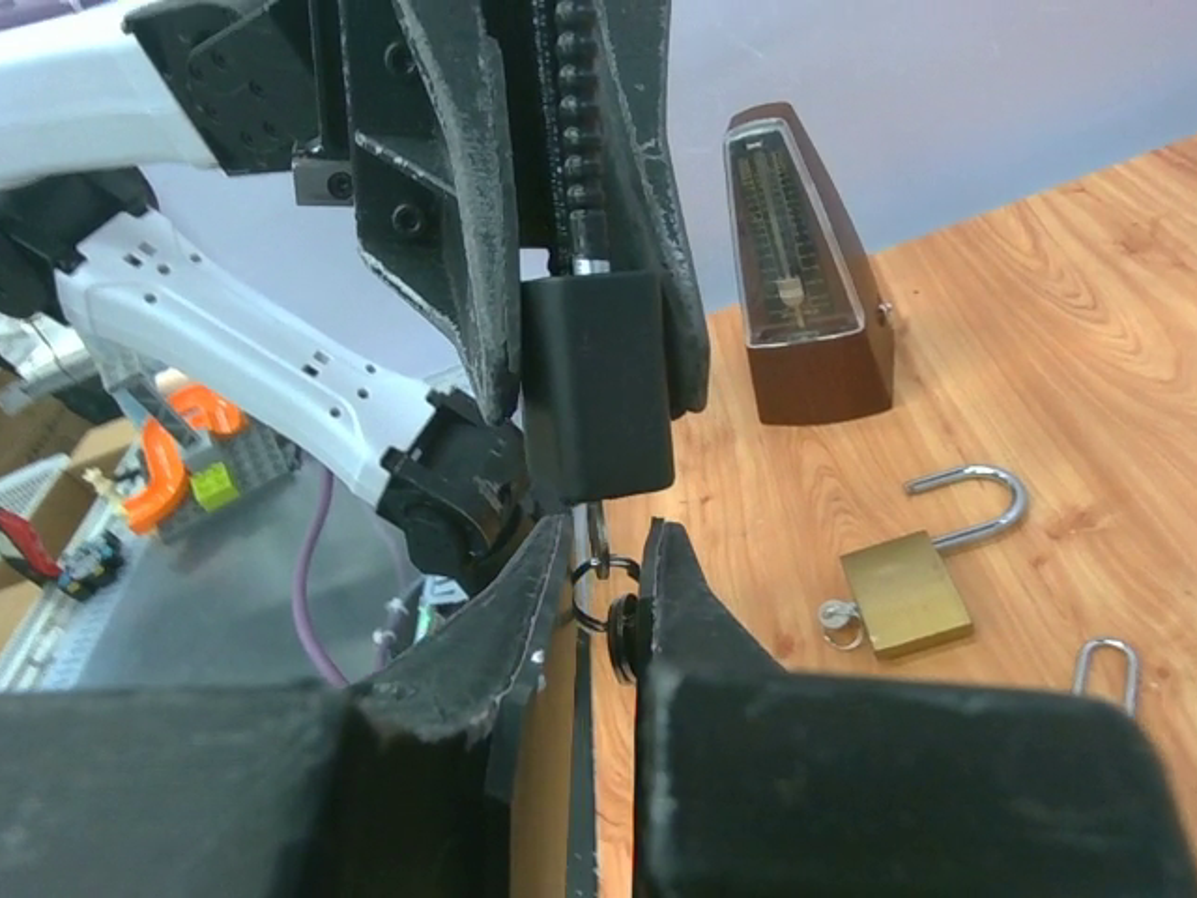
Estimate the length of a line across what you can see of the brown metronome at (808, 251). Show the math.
Real size ≈ 20.4 cm
Edges: (790, 107), (830, 422)
Size in pixels = √((830 - 790)² + (422 - 107)²) = 318 px
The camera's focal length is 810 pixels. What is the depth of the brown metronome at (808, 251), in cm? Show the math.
Distance from the camera = focal length · real size / size in pixels = 810 · 20.4 / 318 = 52.0 cm
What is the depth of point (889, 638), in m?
0.41
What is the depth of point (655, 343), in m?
0.11
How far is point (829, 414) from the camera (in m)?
0.55
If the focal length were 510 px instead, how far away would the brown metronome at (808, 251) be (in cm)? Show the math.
Distance from the camera = focal length · real size / size in pixels = 510 · 20.4 / 318 = 32.7 cm
